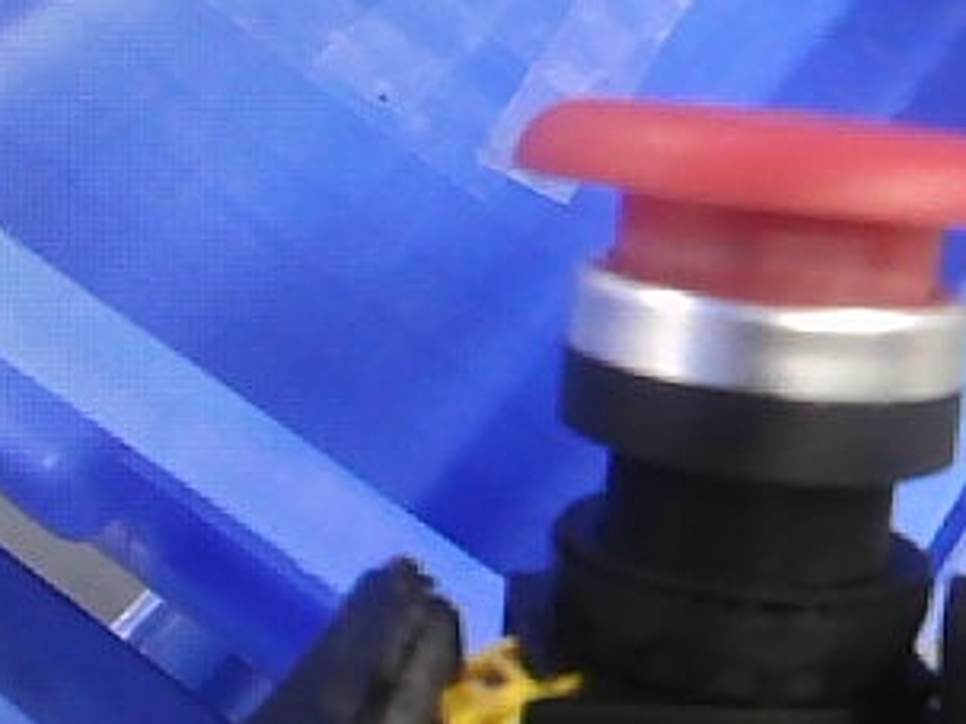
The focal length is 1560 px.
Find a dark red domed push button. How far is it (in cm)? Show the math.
Position in the image: (795, 208)
Opposite edges: (777, 304), (793, 114)
Size in the image = sqrt((793 - 777)^2 + (304 - 114)^2) = 191 px
Real size ≈ 1.2 cm
Distance = focal length * real size / size in the image = 1560 * 1.2 / 191 = 9.8 cm
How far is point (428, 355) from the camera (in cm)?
41.3
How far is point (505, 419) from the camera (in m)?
0.41
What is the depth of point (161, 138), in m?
0.43
